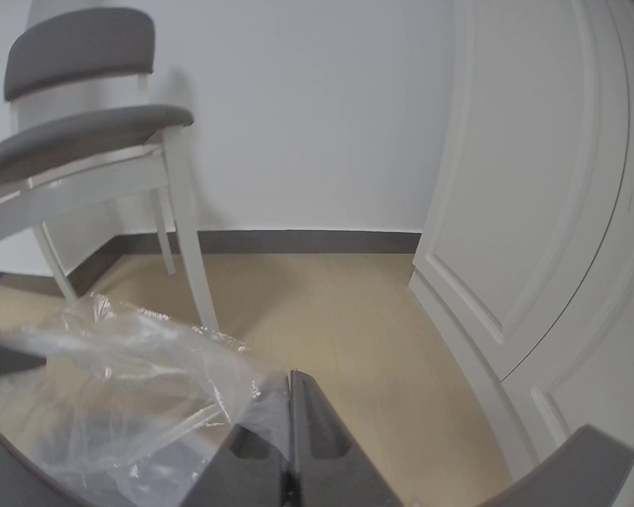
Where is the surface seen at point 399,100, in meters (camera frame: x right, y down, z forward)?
(0.267, -0.467, 0.572)

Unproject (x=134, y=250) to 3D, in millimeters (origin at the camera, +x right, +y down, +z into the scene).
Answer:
(-711, -20, 660)

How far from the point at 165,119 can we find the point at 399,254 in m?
0.858

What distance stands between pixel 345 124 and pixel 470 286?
539 millimetres

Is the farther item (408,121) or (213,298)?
(408,121)

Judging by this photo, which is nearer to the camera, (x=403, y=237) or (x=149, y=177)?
(x=149, y=177)

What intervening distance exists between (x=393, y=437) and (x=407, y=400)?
0.081 meters

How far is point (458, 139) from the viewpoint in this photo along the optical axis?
0.417 meters

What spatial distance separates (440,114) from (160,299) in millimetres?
1044

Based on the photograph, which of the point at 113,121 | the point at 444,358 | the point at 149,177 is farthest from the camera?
the point at 444,358

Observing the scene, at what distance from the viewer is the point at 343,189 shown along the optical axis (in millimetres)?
698

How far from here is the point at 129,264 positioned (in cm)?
61.5

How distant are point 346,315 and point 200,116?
70.0 cm

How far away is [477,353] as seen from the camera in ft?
1.219

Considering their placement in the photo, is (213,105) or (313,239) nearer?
(213,105)

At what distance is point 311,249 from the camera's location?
0.793m

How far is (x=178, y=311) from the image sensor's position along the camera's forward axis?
18.72 inches

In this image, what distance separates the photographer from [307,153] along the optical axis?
0.624 meters

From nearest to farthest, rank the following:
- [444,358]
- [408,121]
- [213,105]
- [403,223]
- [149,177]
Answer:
1. [149,177]
2. [444,358]
3. [213,105]
4. [408,121]
5. [403,223]

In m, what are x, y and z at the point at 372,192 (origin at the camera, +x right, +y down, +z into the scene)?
(0.191, -0.207, 0.716)

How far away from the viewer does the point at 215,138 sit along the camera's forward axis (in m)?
0.553

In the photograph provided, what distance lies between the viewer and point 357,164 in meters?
0.662

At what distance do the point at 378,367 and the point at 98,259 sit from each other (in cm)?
92.9
